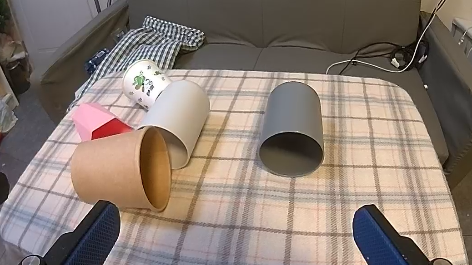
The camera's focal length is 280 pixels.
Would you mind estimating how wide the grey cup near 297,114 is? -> 6.4 cm.
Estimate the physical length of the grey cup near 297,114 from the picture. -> 11.3 cm.
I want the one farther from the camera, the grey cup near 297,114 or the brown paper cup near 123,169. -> The grey cup.
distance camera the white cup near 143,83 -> 38.3 cm.
